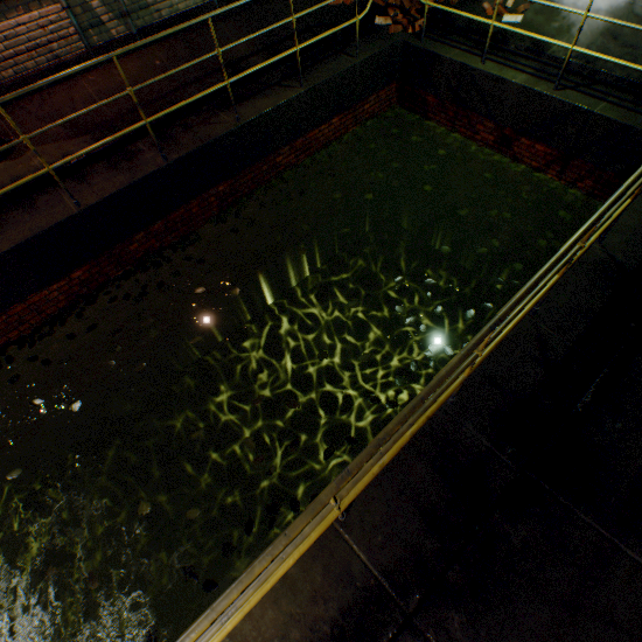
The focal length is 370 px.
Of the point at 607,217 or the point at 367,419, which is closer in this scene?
the point at 607,217

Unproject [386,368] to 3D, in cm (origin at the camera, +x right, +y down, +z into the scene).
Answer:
(157, 110, 875)

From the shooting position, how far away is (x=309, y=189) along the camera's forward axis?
24.7ft

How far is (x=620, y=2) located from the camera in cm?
567

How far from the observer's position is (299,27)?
681cm

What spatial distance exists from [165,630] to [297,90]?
918cm

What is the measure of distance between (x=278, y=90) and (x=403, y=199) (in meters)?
4.32

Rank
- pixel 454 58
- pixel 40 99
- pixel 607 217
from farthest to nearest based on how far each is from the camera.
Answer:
pixel 454 58 > pixel 40 99 > pixel 607 217

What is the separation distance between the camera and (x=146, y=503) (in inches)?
161

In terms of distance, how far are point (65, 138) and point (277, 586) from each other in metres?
6.28

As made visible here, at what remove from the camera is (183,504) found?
7656mm

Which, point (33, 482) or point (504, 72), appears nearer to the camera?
point (504, 72)

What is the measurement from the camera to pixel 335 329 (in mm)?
9290

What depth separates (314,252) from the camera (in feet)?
29.5

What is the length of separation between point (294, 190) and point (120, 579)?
800 centimetres

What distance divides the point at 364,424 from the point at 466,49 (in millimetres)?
7197

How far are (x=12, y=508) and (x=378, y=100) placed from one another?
1072cm

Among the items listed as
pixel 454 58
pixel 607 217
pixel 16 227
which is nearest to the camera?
pixel 607 217

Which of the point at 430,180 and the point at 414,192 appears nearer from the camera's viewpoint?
the point at 430,180

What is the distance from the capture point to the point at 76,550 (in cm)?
731

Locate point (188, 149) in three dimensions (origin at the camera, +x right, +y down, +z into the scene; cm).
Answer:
(-186, -243, 536)

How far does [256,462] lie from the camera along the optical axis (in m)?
4.18

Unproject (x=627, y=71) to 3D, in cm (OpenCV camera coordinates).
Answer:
(448, -365, 526)
